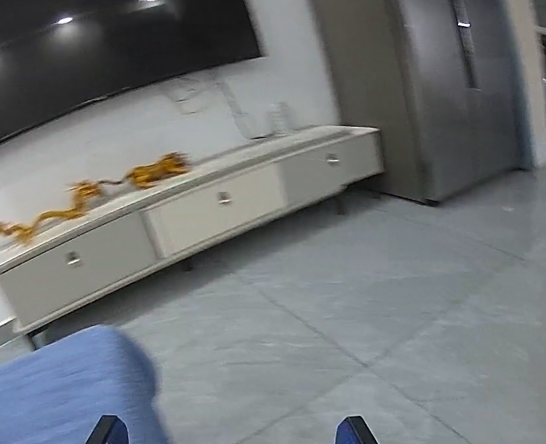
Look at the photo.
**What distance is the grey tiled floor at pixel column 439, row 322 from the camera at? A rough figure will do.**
107 cm

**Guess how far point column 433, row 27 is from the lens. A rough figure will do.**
162 cm

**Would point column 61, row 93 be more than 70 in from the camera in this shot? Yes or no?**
No

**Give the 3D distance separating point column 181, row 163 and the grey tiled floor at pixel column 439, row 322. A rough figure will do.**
115 cm

